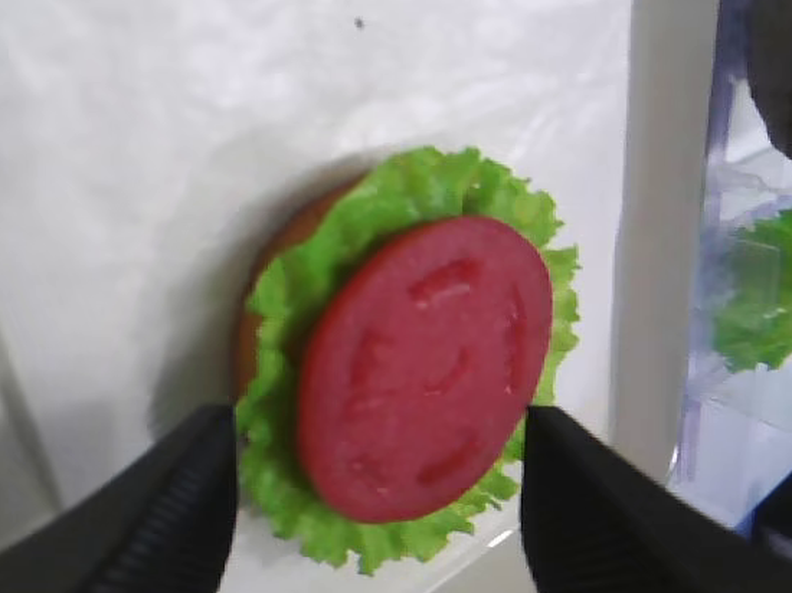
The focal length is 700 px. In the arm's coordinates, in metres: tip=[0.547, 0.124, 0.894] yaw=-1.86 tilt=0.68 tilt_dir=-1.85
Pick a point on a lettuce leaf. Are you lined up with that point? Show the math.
Lettuce leaf: pixel (298, 458)
Spot straight below the gripper: (250, 365)
Gap right in the picture ~ 0.010 m
Gap up in the picture ~ -0.027 m
Picture right, in the arm's axes = (cos(yaw), sin(yaw)) = (cos(-1.86), sin(-1.86)) = (-0.285, -0.958)
Picture up, in the arm's axes = (-sin(yaw), cos(yaw)) = (0.958, -0.285)
Move = gap right * picture right + gap up * picture up = 0.010 * (-0.285, -0.958) + (-0.027) * (0.958, -0.285) = (-0.029, -0.002) m
Goal = tip + move = (0.547, 0.124) + (-0.029, -0.002) = (0.518, 0.122) m
Distance to move = sqrt((-0.029)**2 + (-0.002)**2) = 0.029 m
Lined up (within 0.02 m)? 0.029 >= 0.02, so no
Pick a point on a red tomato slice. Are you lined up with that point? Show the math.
Red tomato slice: pixel (421, 361)
Spot straight below the gripper: (250, 365)
Gap right in the picture ~ 0.041 m
Gap up in the picture ~ -0.009 m
Picture right, in the arm's axes = (cos(yaw), sin(yaw)) = (cos(-1.86), sin(-1.86)) = (-0.285, -0.958)
Picture up, in the arm's axes = (-sin(yaw), cos(yaw)) = (0.958, -0.285)
Move = gap right * picture right + gap up * picture up = 0.041 * (-0.285, -0.958) + (-0.009) * (0.958, -0.285) = (-0.020, -0.037) m
Goal = tip + move = (0.547, 0.124) + (-0.020, -0.037) = (0.527, 0.087) m
Distance to move = sqrt((-0.020)**2 + (-0.037)**2) = 0.042 m
Lined up (within 0.02 m)? 0.042 >= 0.02, so no
